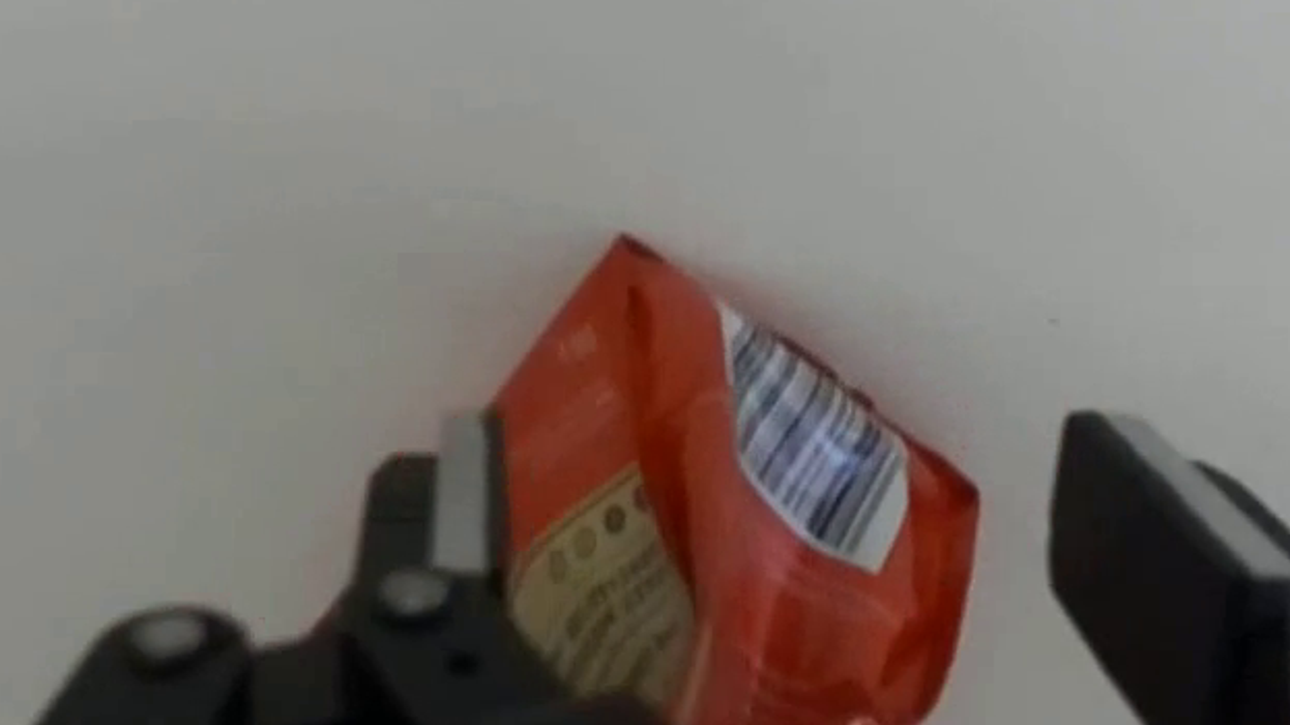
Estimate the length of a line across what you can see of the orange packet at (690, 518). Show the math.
Physical span ≈ 7.6 cm
Opposite edges: (503, 386), (939, 695)
Span in pixels = √((939 - 503)² + (695 - 386)²) = 534 px
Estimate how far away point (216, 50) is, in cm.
22.9
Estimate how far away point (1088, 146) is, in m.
0.21
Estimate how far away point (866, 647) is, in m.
0.20
